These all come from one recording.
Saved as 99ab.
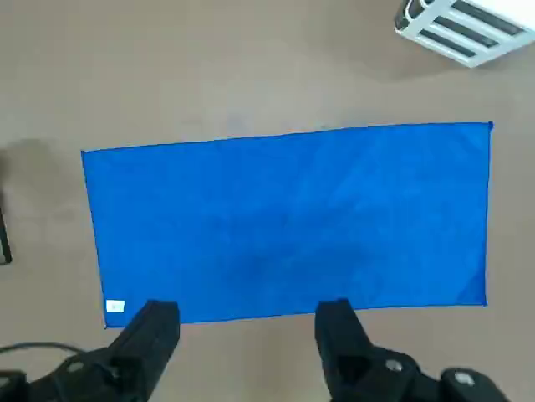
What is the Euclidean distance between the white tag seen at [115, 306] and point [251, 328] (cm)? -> About 27 cm, straight-line.
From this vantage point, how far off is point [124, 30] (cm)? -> Its depth is about 56 cm.
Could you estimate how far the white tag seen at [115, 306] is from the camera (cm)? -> Roughly 63 cm.
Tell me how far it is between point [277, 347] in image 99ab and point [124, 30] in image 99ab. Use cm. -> Roughly 65 cm.
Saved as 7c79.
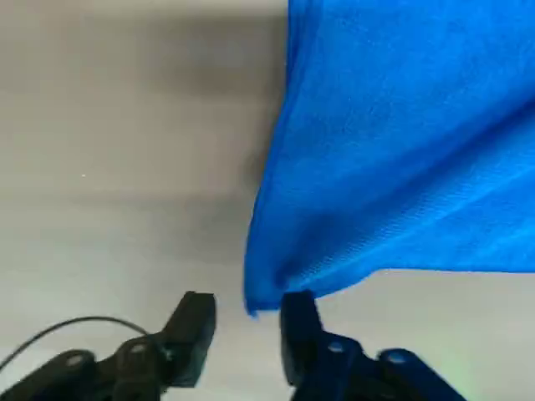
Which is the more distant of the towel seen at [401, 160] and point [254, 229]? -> I'd go with point [254, 229].
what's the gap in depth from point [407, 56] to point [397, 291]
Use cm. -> I'd say 9 cm.
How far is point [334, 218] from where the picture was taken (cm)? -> 20 cm, roughly.
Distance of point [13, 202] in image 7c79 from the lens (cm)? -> The depth is 22 cm.
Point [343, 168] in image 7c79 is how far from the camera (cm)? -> Around 18 cm.
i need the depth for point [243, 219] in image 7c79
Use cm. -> I'd estimate 21 cm.
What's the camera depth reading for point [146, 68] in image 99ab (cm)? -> Somewhere near 57 cm.
